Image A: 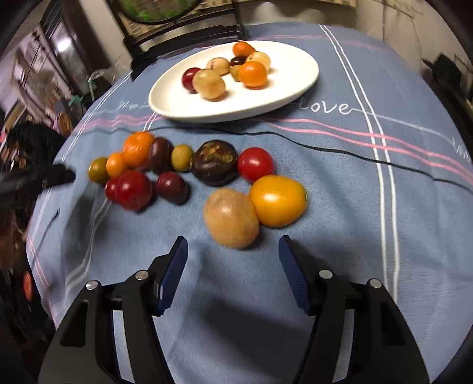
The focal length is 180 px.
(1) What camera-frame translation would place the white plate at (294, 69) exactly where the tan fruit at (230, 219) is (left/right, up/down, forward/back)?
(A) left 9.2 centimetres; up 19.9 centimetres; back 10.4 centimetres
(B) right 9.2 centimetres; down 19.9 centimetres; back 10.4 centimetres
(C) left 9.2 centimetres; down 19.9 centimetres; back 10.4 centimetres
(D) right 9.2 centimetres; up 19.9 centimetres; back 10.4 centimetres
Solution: C
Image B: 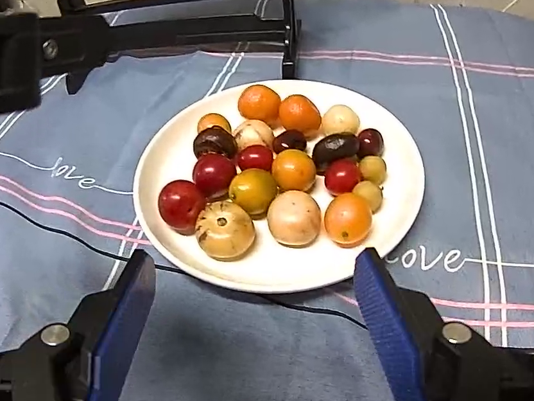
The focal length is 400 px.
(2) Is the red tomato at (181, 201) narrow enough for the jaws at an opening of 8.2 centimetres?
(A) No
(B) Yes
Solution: B
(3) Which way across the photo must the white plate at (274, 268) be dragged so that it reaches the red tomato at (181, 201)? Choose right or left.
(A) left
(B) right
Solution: A
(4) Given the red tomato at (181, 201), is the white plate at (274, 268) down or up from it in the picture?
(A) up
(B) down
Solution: B
